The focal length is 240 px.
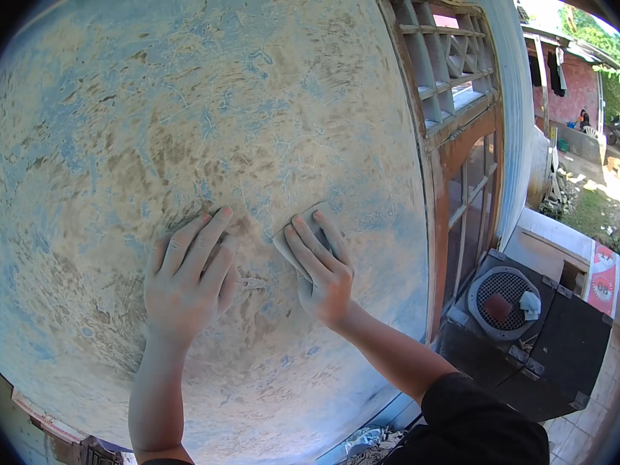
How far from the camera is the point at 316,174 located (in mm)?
297

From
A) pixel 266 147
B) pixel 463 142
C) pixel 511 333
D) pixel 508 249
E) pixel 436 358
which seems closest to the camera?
pixel 266 147

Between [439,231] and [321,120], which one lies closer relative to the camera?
[321,120]

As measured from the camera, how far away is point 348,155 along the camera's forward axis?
31.3cm

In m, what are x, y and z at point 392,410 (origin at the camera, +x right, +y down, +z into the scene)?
(0.484, 1.062, 1.063)

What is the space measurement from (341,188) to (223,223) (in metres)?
0.172

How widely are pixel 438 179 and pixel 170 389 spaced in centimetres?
61.8

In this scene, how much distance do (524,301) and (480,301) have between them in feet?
0.662

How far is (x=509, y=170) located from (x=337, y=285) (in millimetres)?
1196

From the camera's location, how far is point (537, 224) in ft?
4.391

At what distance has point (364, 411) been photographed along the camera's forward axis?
0.904 m

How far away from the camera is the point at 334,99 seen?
0.878ft

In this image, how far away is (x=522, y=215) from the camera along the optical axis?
1.469m

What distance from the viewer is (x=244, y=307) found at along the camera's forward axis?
1.037 feet

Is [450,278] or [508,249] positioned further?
[508,249]

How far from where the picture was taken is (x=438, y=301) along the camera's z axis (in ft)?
2.496

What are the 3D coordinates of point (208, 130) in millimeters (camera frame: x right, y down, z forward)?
(-104, -103, 210)

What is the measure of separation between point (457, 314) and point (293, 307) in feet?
2.497

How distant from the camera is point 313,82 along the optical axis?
0.802 feet

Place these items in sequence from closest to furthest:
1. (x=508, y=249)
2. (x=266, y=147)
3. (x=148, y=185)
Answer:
1. (x=148, y=185)
2. (x=266, y=147)
3. (x=508, y=249)

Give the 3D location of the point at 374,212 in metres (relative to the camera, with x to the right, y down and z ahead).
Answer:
(0.106, -0.034, 0.383)

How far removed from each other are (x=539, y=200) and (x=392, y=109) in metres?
3.581
